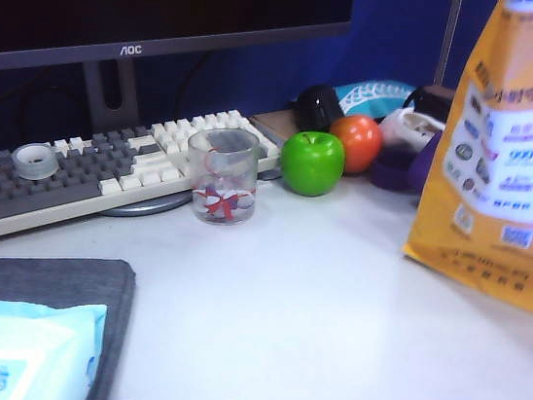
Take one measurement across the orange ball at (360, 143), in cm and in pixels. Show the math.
Actual size ≈ 7.1 cm
Edges: (350, 115), (368, 166)
Size in the image = √((368 - 350)² + (166 - 115)²) = 54 px
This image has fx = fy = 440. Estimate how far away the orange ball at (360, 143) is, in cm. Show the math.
Depth = focal length · actual size / size in the image = 440 · 7.1 / 54 = 57.9 cm
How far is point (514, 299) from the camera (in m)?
0.388
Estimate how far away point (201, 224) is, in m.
0.508
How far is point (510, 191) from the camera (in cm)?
31.9
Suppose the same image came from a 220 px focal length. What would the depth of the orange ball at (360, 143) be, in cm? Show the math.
Depth = focal length · actual size / size in the image = 220 · 7.1 / 54 = 28.9 cm
